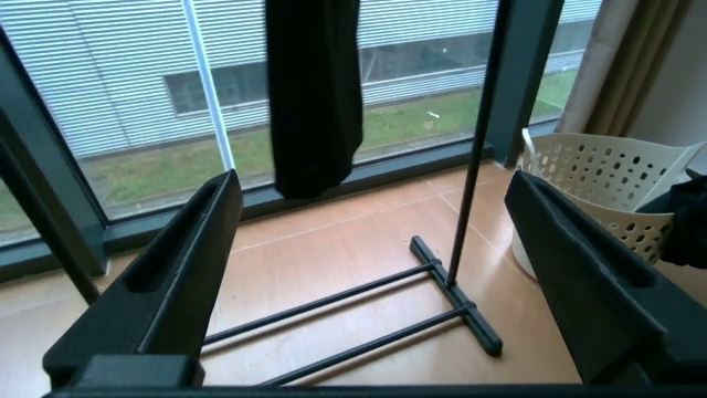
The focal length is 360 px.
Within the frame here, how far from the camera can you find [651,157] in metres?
1.007

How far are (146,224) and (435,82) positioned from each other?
1163mm

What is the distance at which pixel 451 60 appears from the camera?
1366mm

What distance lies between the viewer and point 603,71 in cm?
127.8

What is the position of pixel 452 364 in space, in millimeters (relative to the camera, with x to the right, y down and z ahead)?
(242, 389, 846)

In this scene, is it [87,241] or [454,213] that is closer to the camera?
[87,241]

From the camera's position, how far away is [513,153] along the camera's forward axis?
4.989 feet

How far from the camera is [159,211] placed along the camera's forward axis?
4.127 ft

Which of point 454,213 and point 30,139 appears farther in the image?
point 454,213

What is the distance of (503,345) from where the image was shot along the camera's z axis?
2.893 ft

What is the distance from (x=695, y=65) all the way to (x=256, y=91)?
1.527 m

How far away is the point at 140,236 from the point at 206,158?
1.071 feet

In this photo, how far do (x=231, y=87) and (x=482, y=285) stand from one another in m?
0.995

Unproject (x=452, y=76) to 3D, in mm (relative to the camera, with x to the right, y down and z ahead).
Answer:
(400, -478, 1403)

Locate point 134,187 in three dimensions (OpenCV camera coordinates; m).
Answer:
(-0.723, -0.040, 1.205)

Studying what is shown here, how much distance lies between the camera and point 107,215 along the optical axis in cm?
122.0

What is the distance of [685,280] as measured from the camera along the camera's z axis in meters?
1.053

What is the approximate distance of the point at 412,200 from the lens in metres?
1.443

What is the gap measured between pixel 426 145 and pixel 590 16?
80.9 centimetres

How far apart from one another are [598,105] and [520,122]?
278 millimetres
